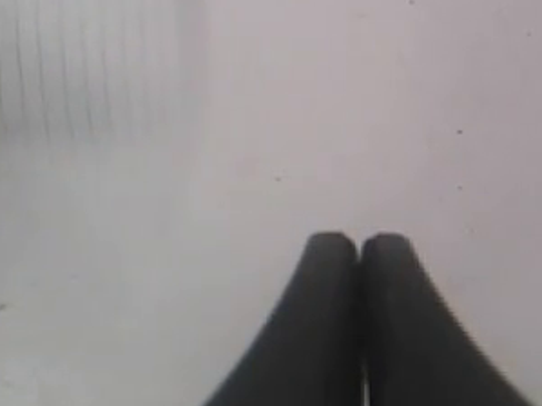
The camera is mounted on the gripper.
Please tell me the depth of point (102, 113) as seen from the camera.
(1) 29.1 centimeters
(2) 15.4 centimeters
1
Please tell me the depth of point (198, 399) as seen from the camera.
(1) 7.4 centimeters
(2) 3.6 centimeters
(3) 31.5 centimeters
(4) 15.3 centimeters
3
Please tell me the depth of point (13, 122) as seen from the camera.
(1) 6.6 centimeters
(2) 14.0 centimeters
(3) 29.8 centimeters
3
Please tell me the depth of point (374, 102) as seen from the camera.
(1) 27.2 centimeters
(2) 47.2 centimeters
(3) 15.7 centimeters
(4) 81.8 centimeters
1
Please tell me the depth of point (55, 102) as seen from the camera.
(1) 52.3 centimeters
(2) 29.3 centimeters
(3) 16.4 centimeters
2
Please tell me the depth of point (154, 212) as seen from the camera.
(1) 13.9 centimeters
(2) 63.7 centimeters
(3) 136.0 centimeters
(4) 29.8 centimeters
4
